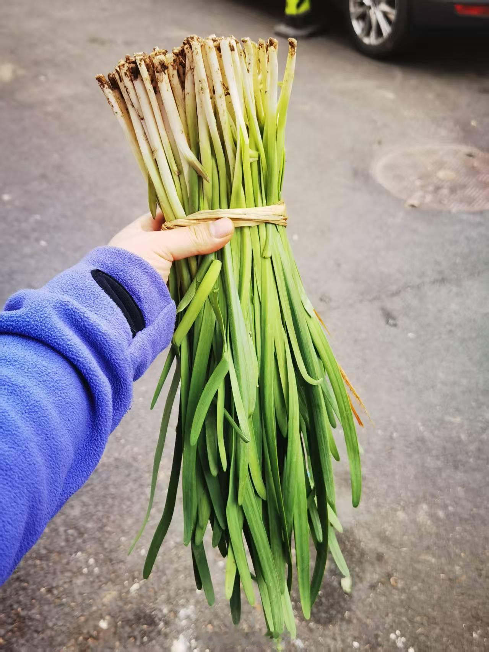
Q1. Can you tell whether the shoe is broader than 1 ft? True or false?
A1. false

Q2. Estimate how far from the lens the shoe is. Roughly is fine.
A2. 15 ft

